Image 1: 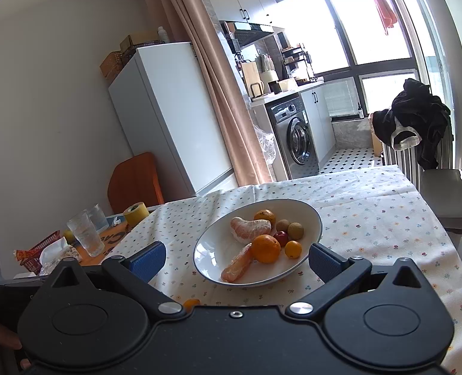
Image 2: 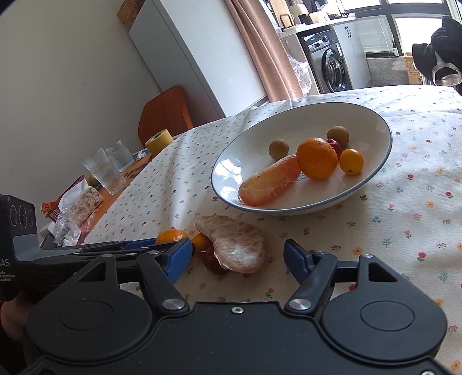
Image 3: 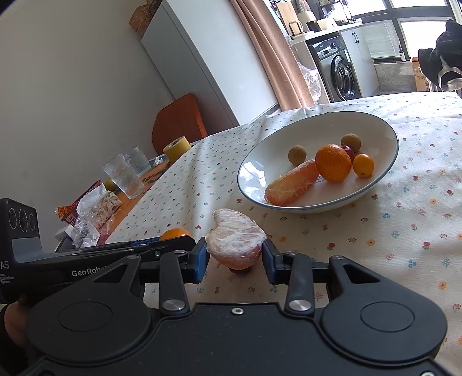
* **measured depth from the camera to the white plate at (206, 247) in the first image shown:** 37.0 cm
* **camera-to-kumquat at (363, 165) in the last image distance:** 20.0 cm
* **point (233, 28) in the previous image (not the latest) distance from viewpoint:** 93.9 cm
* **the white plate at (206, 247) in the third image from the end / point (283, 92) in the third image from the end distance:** 183.7 cm
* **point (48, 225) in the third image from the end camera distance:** 102.5 cm
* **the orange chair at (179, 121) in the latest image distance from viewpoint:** 121.1 cm
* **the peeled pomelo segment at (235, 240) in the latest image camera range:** 13.1 cm
